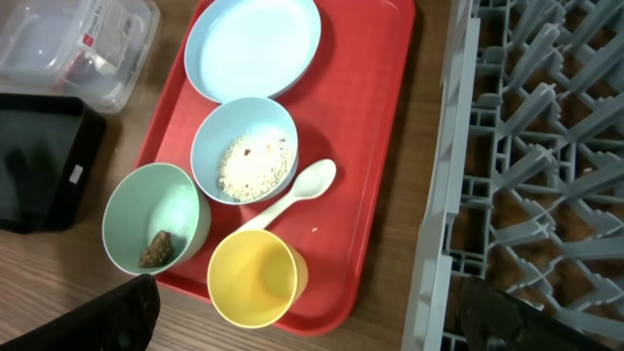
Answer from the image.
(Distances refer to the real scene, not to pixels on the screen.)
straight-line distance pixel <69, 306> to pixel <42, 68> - 28.4 cm
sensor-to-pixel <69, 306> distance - 38.1 cm
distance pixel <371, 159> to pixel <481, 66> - 14.5 cm
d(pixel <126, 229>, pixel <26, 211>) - 20.6 cm
